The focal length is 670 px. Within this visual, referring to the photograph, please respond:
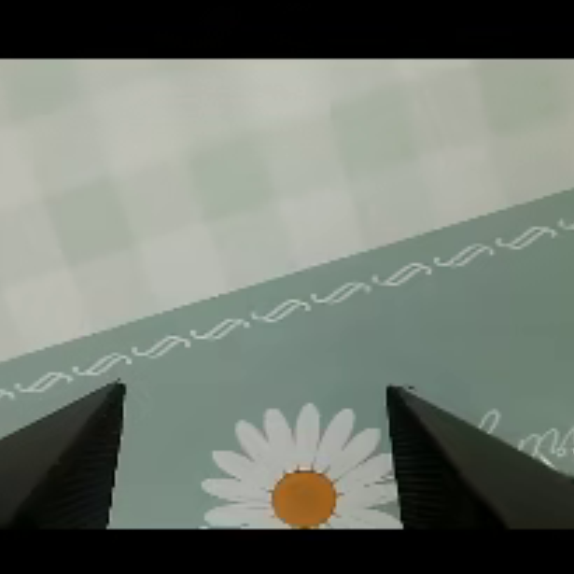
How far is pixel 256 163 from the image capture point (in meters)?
0.352

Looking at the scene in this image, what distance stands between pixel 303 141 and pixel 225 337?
0.371ft

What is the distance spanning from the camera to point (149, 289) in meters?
0.361

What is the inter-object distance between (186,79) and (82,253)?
10.5 cm

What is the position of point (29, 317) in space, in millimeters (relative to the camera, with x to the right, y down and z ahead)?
(-140, 17, 361)

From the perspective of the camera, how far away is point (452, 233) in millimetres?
365

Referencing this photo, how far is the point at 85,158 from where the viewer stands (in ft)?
1.134

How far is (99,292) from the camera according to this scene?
14.19 inches

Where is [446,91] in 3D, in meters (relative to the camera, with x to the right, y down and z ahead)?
(0.082, -0.101, 0.351)

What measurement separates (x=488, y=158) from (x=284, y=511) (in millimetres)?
229

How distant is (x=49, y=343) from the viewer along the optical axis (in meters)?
0.364

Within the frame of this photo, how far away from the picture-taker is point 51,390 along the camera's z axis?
370mm

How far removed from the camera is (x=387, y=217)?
0.361 metres

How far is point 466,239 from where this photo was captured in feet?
1.201

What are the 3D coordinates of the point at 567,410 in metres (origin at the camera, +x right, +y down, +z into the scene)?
(0.160, 0.071, 0.389)

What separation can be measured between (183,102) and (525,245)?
0.645 ft

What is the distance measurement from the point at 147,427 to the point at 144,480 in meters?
0.033
